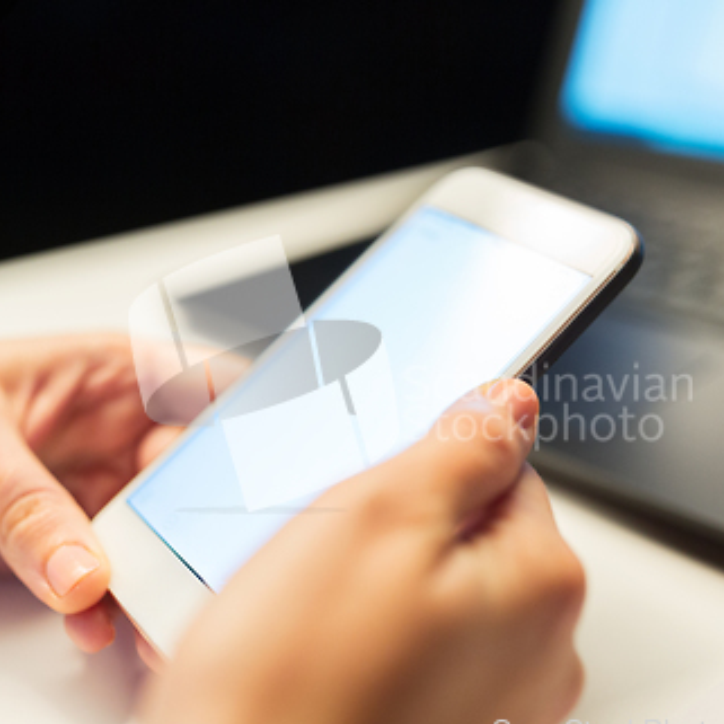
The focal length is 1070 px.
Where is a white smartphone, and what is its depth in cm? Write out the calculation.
Location: (425, 355)
Edges: (113, 585), (583, 206)
Size in pixels = sqrt((583 - 113)^2 + (585 - 206)^2) = 604 px
Physical size: about 12.5 cm
Depth = focal length * physical size / size in pixels = 1070 * 12.5 / 604 = 22.1 cm
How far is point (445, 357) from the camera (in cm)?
22.1
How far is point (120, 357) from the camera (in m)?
0.27
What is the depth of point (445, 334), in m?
0.22
